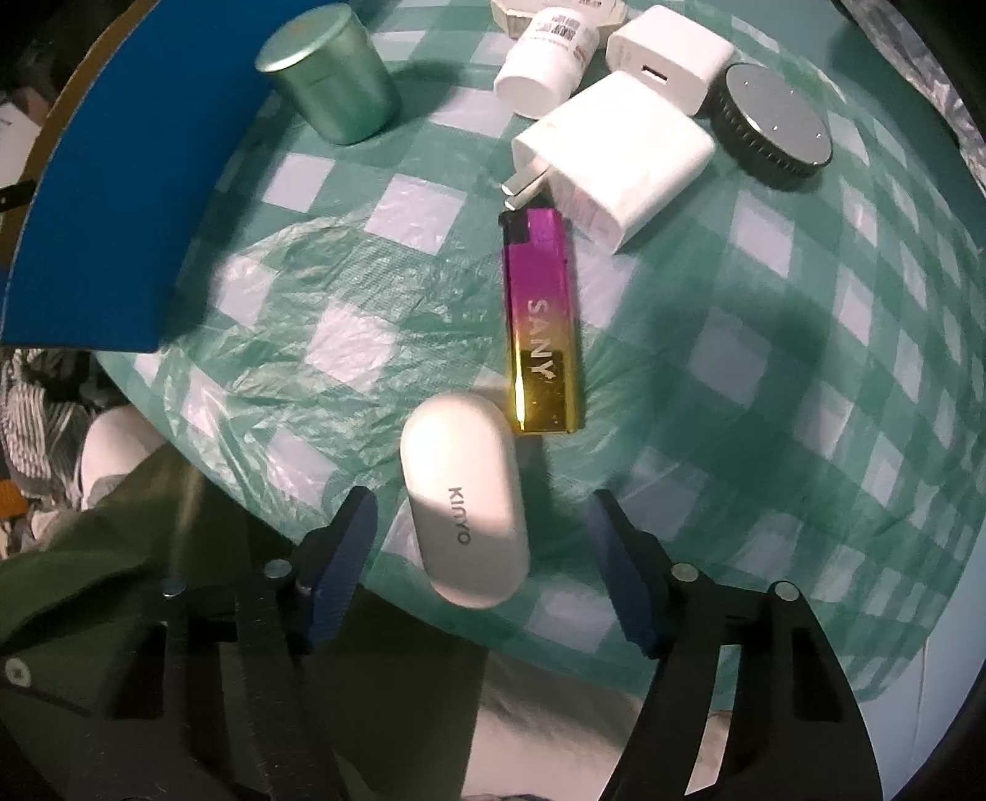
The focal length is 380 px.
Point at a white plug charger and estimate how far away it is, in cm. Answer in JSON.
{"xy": [623, 166], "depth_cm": 10.4}
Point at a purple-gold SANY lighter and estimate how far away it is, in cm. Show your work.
Location: (540, 319)
Edges: (506, 321), (578, 317)
Span in the image = √((578 − 506)² + (321 − 317)²) = 72 px
True span ≈ 2.4 cm
Depth = focal length × true span / span in the image = 380 × 2.4 / 72 = 12.7 cm
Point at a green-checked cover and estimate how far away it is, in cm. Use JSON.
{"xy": [802, 370], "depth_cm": 11.1}
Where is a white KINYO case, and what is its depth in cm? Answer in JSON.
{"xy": [462, 500], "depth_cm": 10.7}
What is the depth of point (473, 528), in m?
0.106
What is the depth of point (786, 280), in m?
0.110
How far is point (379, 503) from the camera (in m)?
0.137
